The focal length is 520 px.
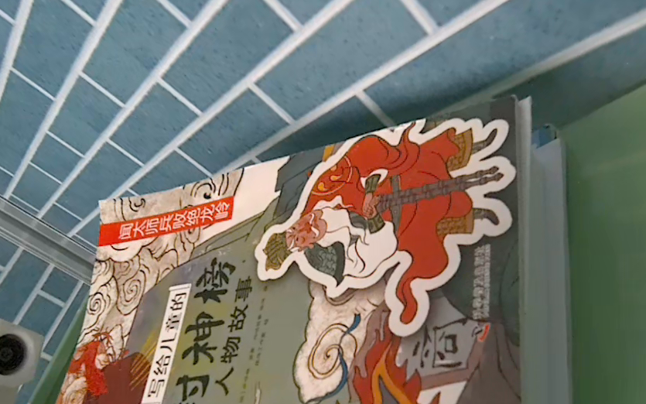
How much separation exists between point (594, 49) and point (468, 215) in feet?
0.368

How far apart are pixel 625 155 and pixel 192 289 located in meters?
0.206

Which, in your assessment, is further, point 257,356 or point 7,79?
point 7,79

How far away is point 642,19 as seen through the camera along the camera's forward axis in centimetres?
22.4

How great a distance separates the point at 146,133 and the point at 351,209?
26.9 centimetres

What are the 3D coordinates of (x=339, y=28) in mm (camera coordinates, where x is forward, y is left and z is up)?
(287, -10, 83)

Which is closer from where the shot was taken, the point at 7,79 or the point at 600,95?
the point at 600,95

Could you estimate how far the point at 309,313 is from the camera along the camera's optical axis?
8.35 inches

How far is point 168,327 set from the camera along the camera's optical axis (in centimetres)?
26.0

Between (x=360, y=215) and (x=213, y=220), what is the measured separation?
0.298 feet

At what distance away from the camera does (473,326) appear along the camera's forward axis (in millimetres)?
166

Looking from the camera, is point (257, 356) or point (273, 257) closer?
point (257, 356)

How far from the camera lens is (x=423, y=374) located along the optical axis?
168mm

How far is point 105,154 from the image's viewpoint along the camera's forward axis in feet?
1.626

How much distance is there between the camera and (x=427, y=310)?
0.591 feet

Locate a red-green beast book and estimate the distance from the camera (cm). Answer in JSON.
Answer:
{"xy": [322, 389], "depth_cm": 19.0}

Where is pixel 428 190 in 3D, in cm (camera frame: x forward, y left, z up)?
(20.8, -4.3, 0.3)

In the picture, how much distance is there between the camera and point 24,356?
0.937 ft
